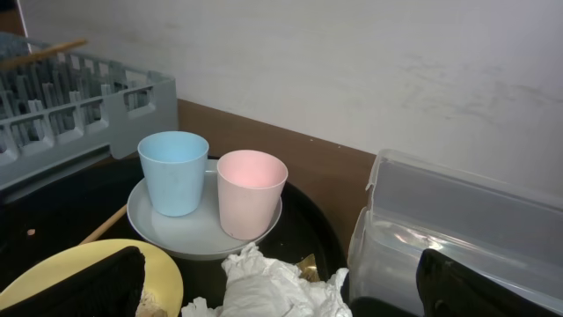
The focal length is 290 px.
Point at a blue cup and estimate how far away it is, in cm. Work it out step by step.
Location: (172, 150)
Edges: (172, 131), (172, 216)
Size in pixels = 216 - 131 = 85 px
Physical size: about 10.3 cm
Depth = focal length * physical size / size in pixels = 290 * 10.3 / 85 = 35.1 cm
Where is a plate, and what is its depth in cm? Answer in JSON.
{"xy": [188, 234], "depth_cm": 32.9}
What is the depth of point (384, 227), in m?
0.389
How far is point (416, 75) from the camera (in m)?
0.523
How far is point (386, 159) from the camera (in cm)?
35.9
